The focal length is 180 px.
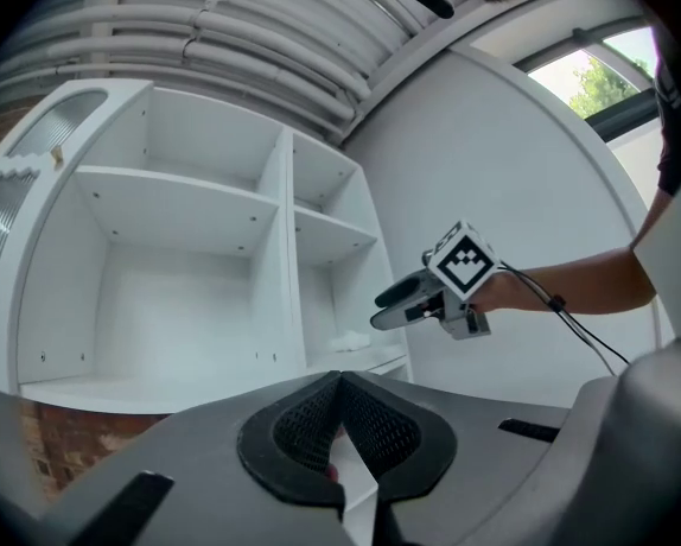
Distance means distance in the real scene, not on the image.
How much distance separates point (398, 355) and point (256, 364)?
331 millimetres

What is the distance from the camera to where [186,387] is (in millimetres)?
278

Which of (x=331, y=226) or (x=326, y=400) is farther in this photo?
(x=331, y=226)

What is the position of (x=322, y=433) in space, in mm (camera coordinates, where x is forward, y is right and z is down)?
(77, -10, 88)

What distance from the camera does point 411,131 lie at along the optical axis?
834 millimetres

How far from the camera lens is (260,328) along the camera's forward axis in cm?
35.2

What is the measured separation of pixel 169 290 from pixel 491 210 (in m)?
1.041

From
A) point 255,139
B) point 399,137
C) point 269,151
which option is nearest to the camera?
point 255,139

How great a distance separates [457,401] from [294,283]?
263mm

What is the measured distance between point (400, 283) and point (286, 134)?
0.483 meters

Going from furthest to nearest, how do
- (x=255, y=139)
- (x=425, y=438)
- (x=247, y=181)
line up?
(x=247, y=181), (x=255, y=139), (x=425, y=438)

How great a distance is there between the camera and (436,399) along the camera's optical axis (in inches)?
2.58

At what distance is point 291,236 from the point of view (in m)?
0.315

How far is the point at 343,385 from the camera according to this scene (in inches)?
3.72

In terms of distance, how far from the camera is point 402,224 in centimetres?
84.2

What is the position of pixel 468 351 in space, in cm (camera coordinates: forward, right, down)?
(55.9, 48.2, 29.1)

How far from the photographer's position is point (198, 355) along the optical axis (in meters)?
0.323

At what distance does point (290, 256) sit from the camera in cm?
29.9

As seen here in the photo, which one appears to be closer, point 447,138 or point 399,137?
point 447,138

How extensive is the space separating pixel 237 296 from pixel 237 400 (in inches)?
16.96

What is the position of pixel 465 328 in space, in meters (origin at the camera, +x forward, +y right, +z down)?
(0.226, 0.184, 0.079)

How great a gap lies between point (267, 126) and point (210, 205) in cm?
32.5
